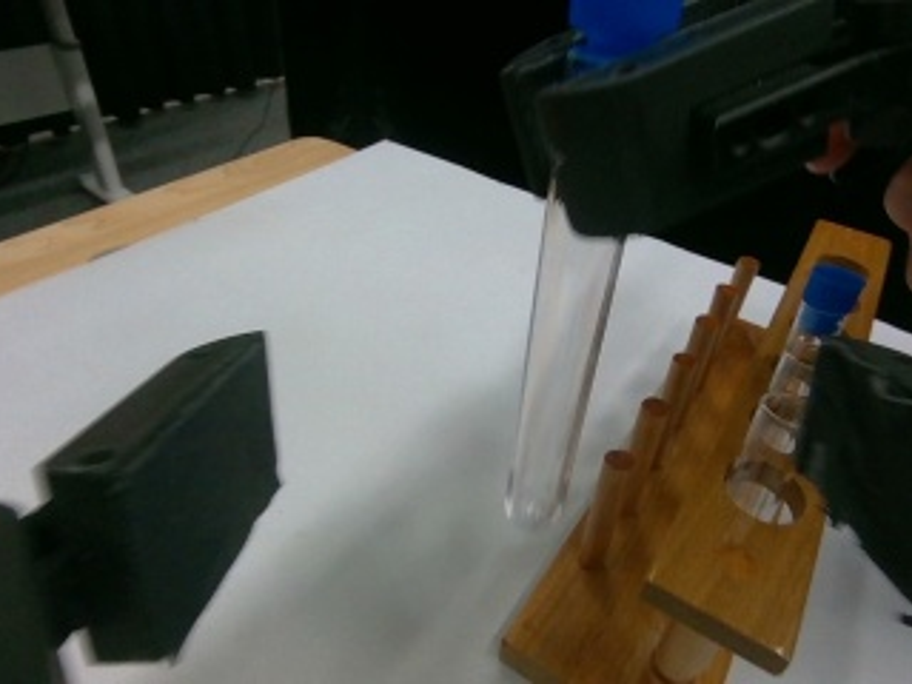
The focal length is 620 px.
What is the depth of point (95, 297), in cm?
35.3
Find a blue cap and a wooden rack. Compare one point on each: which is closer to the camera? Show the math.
Blue cap: pixel (836, 283), depth: about 19.5 cm
Wooden rack: pixel (674, 585), depth: about 14.9 cm
Depths: 14.9 < 19.5
Answer: wooden rack
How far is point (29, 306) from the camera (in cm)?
34.2
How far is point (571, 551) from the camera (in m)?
0.232
